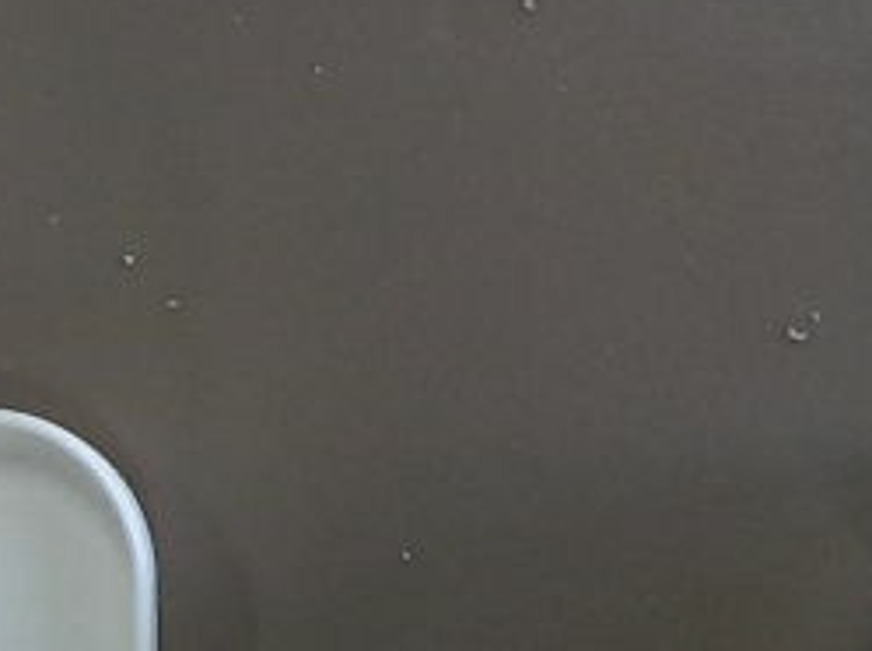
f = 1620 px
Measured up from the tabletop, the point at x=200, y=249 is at 0 millimeters.
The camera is 312 millimeters above the tabletop.
